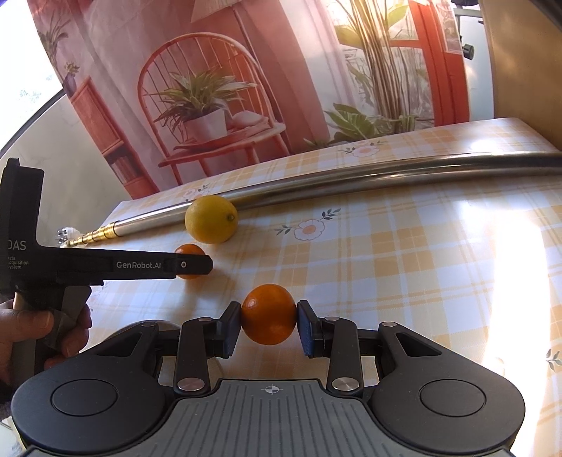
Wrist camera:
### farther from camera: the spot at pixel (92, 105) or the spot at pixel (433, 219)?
The spot at pixel (92, 105).

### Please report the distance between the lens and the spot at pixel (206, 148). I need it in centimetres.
Roughly 75 centimeters.

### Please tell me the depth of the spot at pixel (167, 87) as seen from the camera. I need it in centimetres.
Roughly 62 centimeters.

